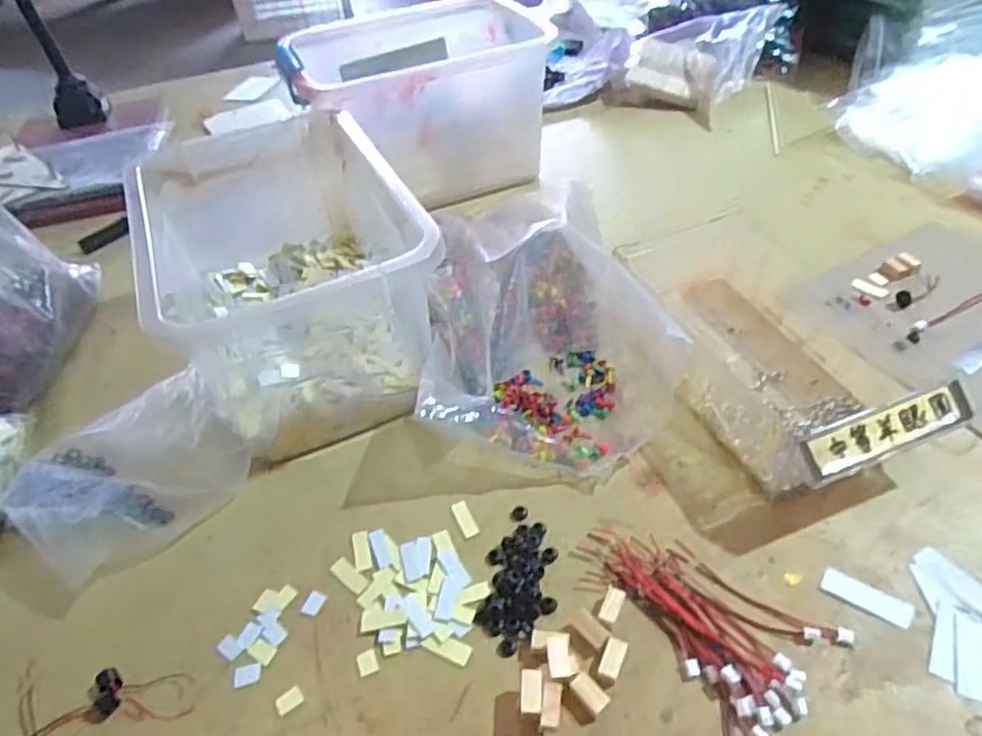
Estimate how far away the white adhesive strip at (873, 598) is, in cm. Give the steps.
Edges: (822, 575), (913, 619)
Real size ≈ 5.8 cm
Size in the image = √((913 - 822)² + (619 - 575)²) = 101 px
Focal length ≈ 660 px
Depth = focal length × real size / size in the image = 660 × 5.8 / 101 = 37.9 cm
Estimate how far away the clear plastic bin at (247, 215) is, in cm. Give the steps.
Edges: (285, 119), (283, 459)
Real size ≈ 27.5 cm
Size in the image = √((285 - 283)² + (459 - 119)²) = 340 px
Depth = focal length × real size / size in the image = 660 × 27.5 / 340 = 53.4 cm
